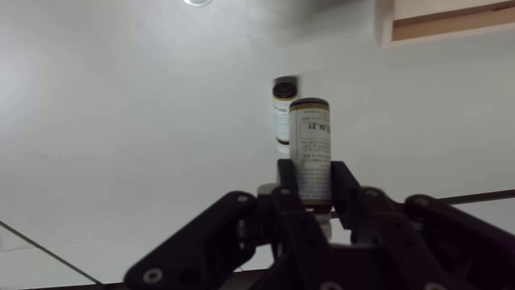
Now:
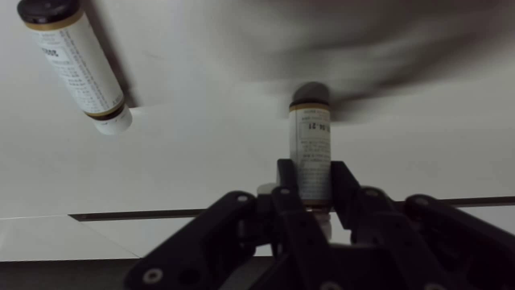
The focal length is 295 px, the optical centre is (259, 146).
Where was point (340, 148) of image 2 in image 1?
[416, 157]
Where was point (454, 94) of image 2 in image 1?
[485, 117]
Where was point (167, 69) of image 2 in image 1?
hidden
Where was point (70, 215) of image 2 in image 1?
hidden
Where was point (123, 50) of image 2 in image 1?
hidden
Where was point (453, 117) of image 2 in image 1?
[487, 130]
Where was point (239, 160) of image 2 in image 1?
hidden
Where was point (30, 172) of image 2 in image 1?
[205, 190]
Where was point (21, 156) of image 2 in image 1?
[207, 177]
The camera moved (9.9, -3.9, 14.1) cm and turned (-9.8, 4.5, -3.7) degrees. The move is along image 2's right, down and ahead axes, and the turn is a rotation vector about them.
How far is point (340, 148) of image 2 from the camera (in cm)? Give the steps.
Match in image 1: (416, 157)
Lens distortion: small
Corrected for the turn = (416, 157) rotated by (9.8, -4.5, 3.7) degrees = (389, 116)
Shift in x = 389 - 340 = 49 px
Pixels from centre = 389 - 259 = 130 px
Depth = (focal length · move right - pixels from centre · move ahead) / shift = (295 · 9.9 - 130 · 14.1) / 49 = (2920.5 - 1833) / 49 = 1087.5 / 49 = 22.2 cm
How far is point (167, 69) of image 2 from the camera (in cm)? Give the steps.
Match in image 1: hidden, so can't triangulate
Depth by eye ≈ 16.8 cm
